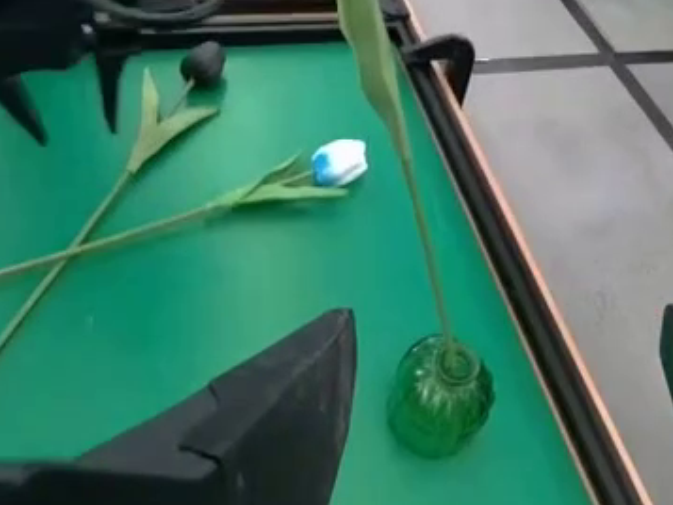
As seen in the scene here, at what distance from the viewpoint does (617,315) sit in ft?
4.75

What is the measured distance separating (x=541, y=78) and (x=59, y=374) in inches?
74.00

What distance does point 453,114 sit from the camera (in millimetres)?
576

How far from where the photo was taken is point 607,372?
1.36m

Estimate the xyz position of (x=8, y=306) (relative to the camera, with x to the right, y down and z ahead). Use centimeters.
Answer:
(-21.7, 3.6, 45.6)

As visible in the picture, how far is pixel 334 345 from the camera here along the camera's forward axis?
92 millimetres

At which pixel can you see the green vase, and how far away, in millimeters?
(442, 398), 369 millimeters

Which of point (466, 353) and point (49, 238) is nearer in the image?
point (466, 353)

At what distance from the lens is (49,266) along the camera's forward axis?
474 millimetres

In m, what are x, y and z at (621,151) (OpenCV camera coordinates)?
(0.891, -0.316, 1.788)

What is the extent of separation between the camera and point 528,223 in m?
1.60

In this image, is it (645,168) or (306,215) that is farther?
(645,168)

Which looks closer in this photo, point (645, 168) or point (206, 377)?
point (206, 377)

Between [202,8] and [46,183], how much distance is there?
207 millimetres

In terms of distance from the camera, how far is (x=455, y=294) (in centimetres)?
48.0

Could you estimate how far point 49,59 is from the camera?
1.131 ft

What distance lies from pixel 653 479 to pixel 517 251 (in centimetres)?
102.4

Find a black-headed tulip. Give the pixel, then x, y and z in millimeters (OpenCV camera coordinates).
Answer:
(387,106), at (25, -70, 290)

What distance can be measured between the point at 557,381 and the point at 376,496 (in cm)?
15.2
